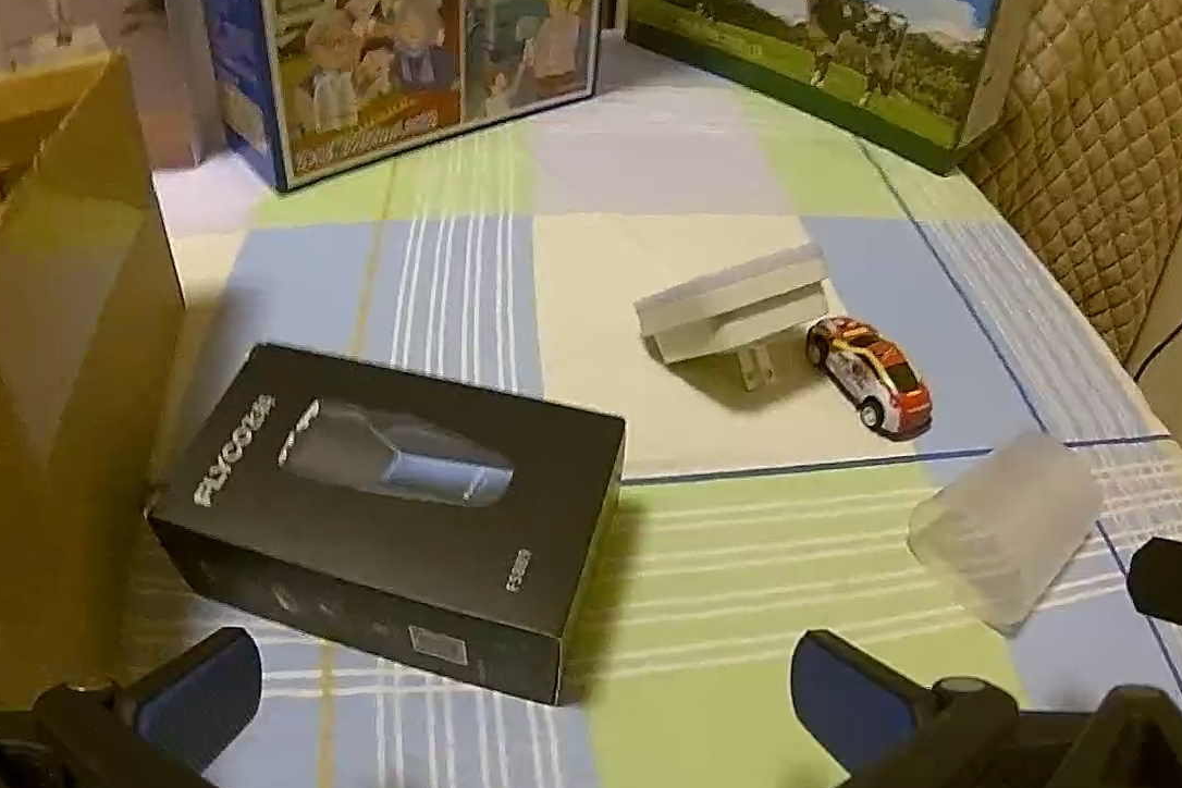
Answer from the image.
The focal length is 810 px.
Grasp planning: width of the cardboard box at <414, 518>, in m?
roughly 0.086 m
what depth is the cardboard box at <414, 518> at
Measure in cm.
roughly 22.1 cm
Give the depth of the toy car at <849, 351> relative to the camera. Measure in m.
roughly 0.315 m
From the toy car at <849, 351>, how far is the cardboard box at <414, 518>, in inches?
roughly 7.7 in
